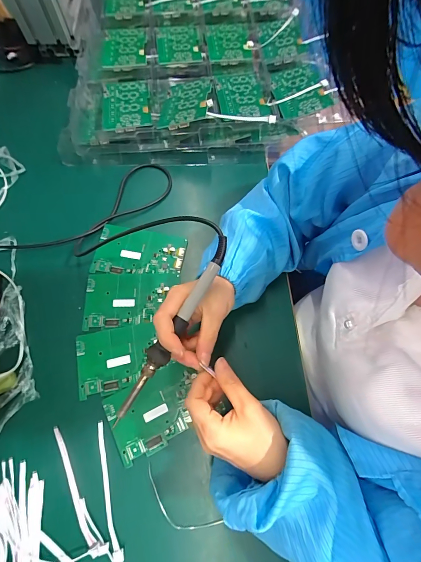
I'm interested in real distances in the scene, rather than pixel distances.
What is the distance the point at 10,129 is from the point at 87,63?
217 millimetres

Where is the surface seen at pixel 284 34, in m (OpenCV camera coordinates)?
(0.145, -0.486, 0.584)

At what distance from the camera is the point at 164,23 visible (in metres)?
0.60

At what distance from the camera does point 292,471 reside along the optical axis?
0.23m

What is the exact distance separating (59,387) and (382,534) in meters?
0.37

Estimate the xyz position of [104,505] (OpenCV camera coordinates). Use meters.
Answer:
(-0.118, 0.250, 0.329)

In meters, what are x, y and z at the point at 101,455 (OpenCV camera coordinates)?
(-0.127, 0.205, 0.346)

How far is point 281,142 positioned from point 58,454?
0.56 metres

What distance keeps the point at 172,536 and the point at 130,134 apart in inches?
21.78

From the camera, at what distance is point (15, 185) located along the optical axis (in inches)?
19.50

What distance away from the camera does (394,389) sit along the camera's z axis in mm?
231

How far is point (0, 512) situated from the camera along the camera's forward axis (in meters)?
0.32

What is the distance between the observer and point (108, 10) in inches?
24.89

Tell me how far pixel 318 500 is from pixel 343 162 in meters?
0.31

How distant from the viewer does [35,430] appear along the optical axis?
0.36 m

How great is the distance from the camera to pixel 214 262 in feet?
0.98

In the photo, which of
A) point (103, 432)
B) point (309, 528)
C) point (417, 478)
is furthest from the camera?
point (103, 432)

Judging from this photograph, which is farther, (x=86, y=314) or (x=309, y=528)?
(x=86, y=314)

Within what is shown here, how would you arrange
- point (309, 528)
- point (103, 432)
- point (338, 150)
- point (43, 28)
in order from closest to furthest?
point (309, 528), point (338, 150), point (103, 432), point (43, 28)

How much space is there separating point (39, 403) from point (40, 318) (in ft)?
0.36

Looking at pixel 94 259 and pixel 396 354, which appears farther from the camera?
pixel 94 259

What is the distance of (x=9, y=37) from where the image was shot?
1.996 ft

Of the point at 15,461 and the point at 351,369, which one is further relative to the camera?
the point at 15,461
